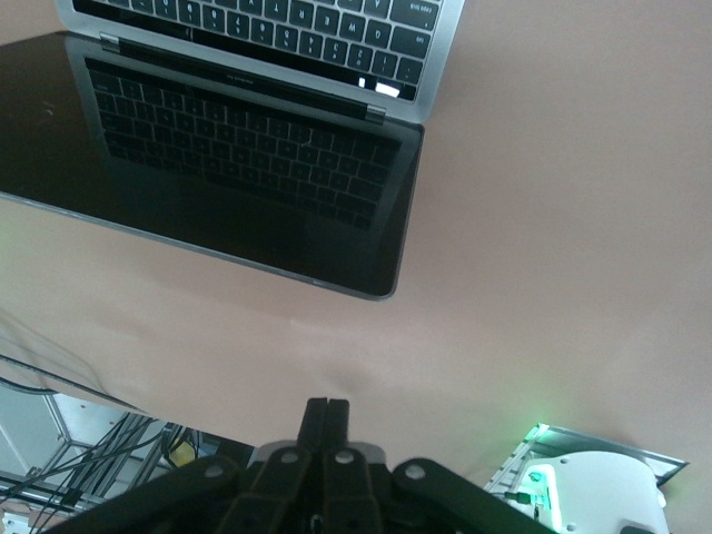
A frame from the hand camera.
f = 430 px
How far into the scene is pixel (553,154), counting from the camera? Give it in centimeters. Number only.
34.2
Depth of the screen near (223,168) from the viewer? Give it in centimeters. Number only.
23.5
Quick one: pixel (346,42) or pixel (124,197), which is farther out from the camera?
pixel (346,42)
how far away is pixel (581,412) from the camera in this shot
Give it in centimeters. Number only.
51.6
